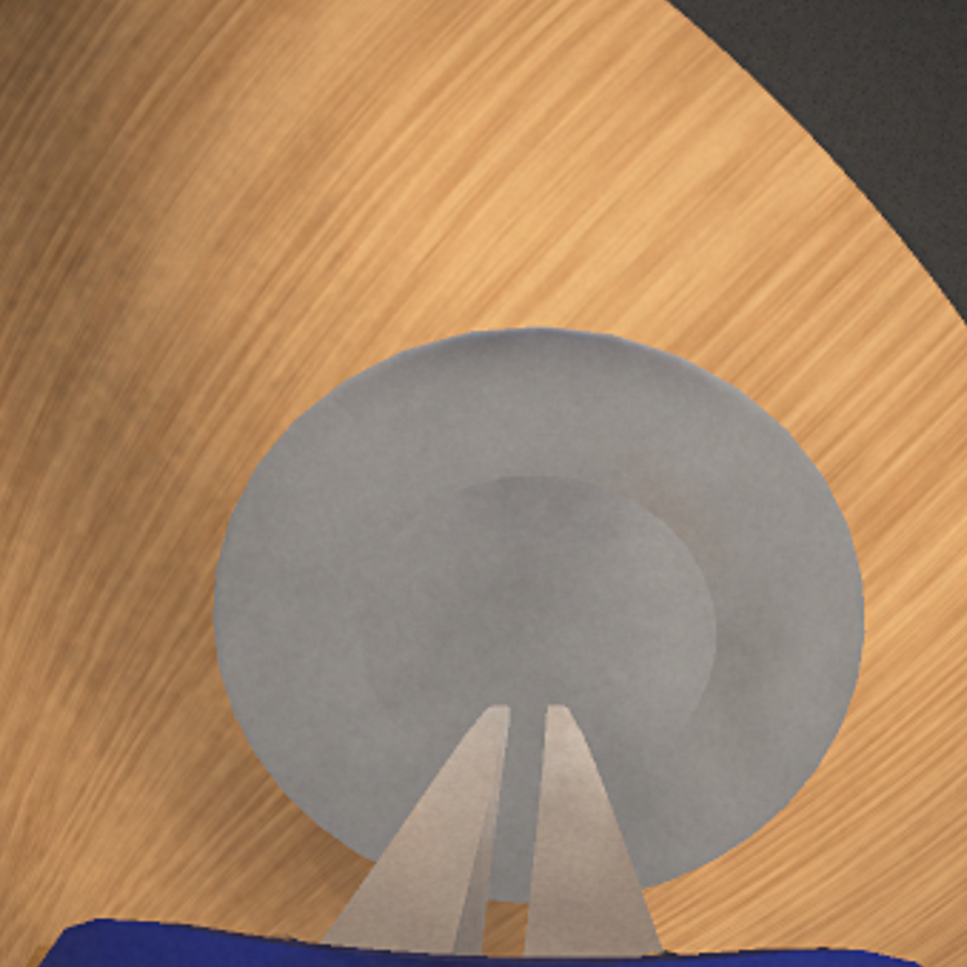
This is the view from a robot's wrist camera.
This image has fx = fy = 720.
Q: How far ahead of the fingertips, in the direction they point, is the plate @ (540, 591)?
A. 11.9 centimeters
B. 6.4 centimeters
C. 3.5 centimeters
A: B
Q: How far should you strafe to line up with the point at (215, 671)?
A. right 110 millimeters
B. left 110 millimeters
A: B
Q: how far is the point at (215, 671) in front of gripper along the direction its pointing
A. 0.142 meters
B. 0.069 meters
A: B
